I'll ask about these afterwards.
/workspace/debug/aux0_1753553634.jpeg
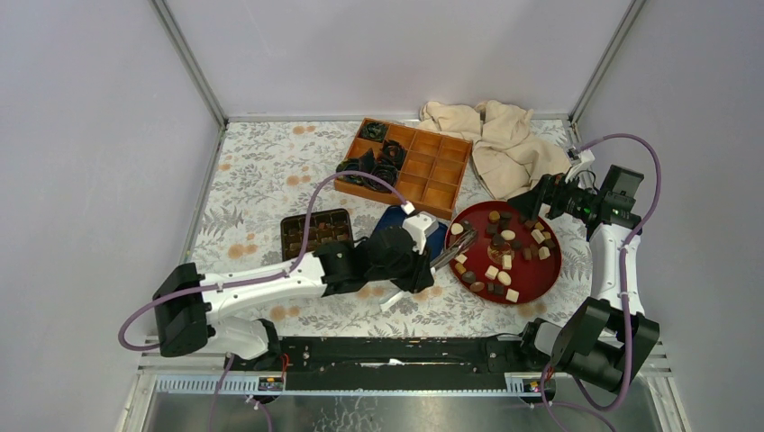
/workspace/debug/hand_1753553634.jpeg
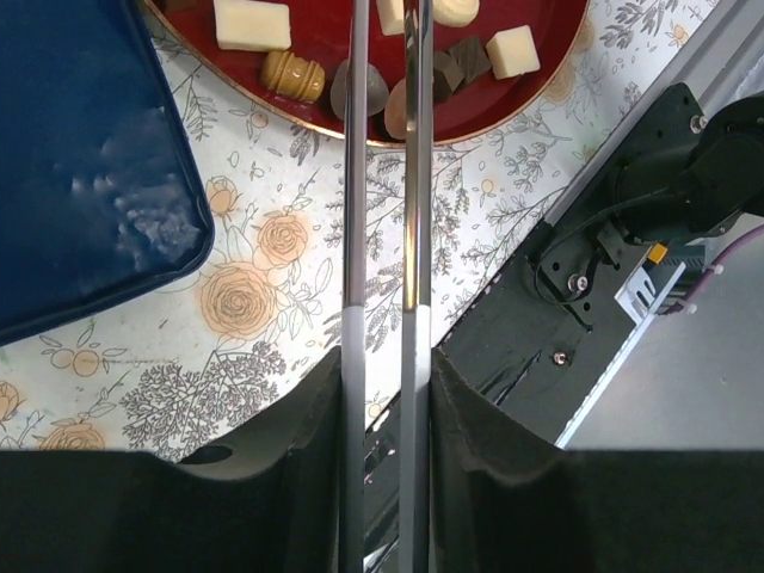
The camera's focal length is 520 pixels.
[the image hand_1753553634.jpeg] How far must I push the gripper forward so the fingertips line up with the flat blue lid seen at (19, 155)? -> 4.5 inches.
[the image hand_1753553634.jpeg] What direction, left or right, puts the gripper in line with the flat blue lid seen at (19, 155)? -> Left.
